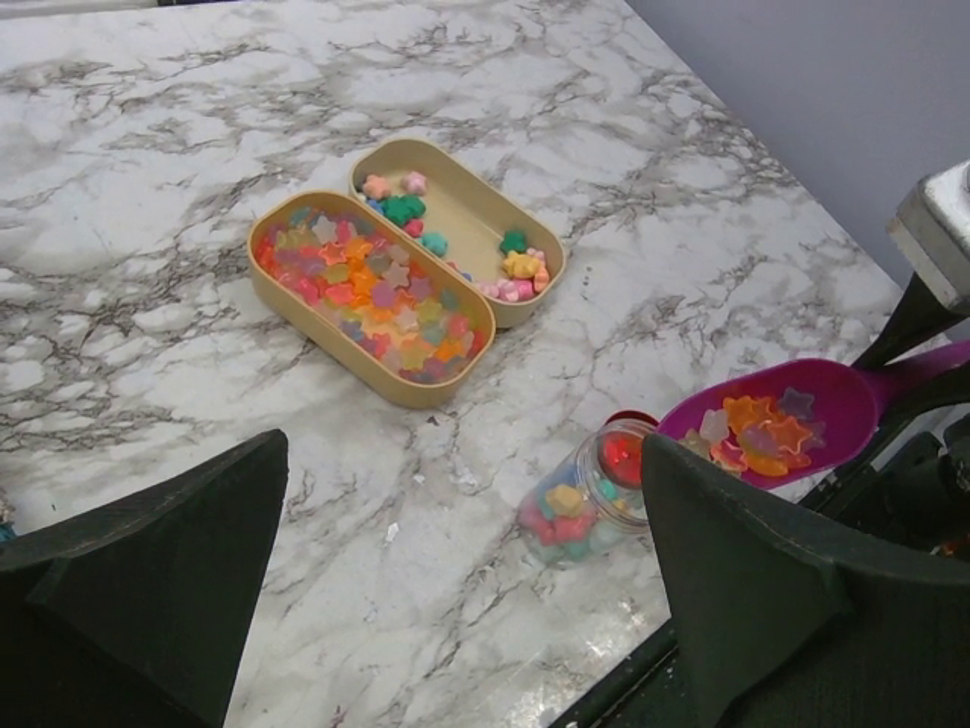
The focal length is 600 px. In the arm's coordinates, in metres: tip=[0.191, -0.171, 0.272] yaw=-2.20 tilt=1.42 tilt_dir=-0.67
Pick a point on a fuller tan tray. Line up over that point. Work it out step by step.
Fuller tan tray: at (413, 395)
Spot straight below the gripper: (363, 612)
Error right in the image ≈ 0.016 m
Error up in the image ≈ 0.139 m
Image right, in the arm's axes = (cos(yaw), sin(yaw)) = (cos(-2.20), sin(-2.20)) = (-0.589, -0.808)
Image up, in the arm's axes = (-sin(yaw), cos(yaw)) = (0.808, -0.589)
Move = error right × image right + error up × image up = 0.016 × (-0.589, -0.808) + 0.139 × (0.808, -0.589) = (0.103, -0.095) m
New position = tip + move = (0.191, -0.171) + (0.103, -0.095) = (0.294, -0.266) m
Distance to move = √(0.103² + (-0.095)²) = 0.140 m
Already lined up (within 0.02 m)? 0.140 ≥ 0.02, so no
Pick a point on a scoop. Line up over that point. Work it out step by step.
Scoop: at (854, 398)
Spot straight below the gripper: (363, 612)
Error right in the image ≈ 0.226 m
Error up in the image ≈ 0.087 m
Image right, in the arm's axes = (cos(yaw), sin(yaw)) = (cos(-2.20), sin(-2.20)) = (-0.589, -0.808)
Image up, in the arm's axes = (-sin(yaw), cos(yaw)) = (0.808, -0.589)
Move = error right × image right + error up × image up = 0.226 × (-0.589, -0.808) + 0.087 × (0.808, -0.589) = (-0.063, -0.234) m
New position = tip + move = (0.191, -0.171) + (-0.063, -0.234) = (0.128, -0.405) m
Distance to move = √((-0.063)² + (-0.234)²) = 0.242 m
Already lined up (within 0.02 m)? 0.242 ≥ 0.02, so no
